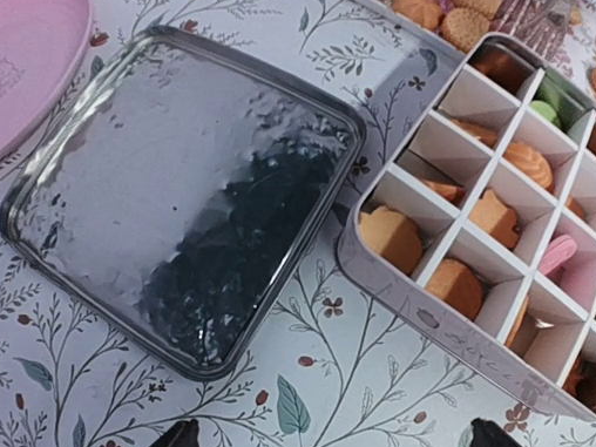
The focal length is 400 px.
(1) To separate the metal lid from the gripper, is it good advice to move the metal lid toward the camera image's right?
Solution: no
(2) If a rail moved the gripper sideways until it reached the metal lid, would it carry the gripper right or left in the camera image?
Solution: left
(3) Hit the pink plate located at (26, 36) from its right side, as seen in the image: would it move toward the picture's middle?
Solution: no
